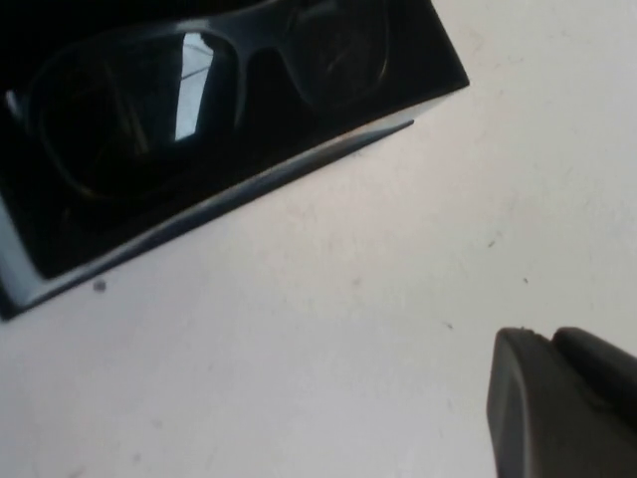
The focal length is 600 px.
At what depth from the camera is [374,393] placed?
208 millimetres

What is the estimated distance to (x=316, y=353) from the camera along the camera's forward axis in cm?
20.1

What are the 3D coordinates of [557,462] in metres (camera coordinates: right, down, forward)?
(0.026, 0.023, 0.065)

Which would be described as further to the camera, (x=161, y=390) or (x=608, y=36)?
(x=608, y=36)

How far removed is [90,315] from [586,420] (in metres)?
0.134

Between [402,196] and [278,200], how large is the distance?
2.22 inches

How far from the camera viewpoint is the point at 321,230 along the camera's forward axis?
0.215 meters

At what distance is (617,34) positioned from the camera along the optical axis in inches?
14.44

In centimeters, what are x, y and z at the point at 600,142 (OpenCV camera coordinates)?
(15.2, -5.6, 32.3)

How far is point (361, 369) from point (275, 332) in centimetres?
3.5

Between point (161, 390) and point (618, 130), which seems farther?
point (618, 130)

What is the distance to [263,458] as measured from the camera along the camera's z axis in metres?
0.183

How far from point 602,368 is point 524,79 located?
0.801 feet

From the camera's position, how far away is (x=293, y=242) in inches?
8.17

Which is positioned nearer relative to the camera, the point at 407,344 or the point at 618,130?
the point at 407,344

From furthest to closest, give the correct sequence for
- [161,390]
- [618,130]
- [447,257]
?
[618,130] → [447,257] → [161,390]

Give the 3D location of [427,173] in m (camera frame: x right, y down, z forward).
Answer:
(0.047, -0.030, 0.249)

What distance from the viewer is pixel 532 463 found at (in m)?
0.065

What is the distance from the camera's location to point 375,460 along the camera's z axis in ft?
0.663

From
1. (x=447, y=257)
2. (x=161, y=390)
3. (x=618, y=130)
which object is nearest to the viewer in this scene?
(x=161, y=390)

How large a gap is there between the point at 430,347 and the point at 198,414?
93 millimetres

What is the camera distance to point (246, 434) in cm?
18.3

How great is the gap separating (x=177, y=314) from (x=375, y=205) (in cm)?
8.9
